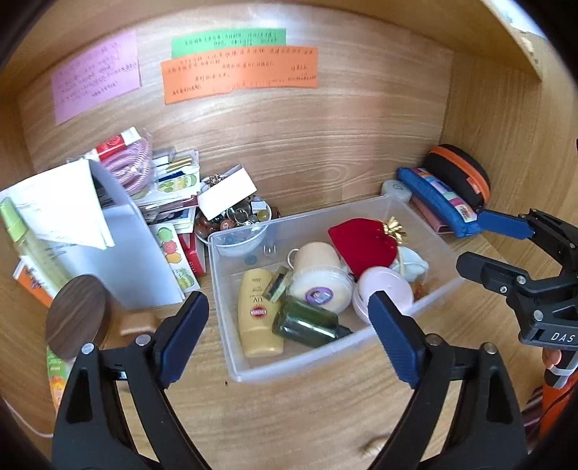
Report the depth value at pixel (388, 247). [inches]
9.5 inches
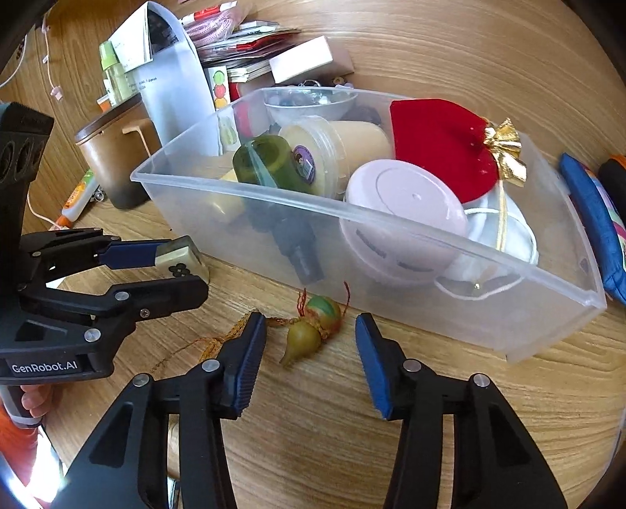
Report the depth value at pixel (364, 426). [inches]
3.8 inches
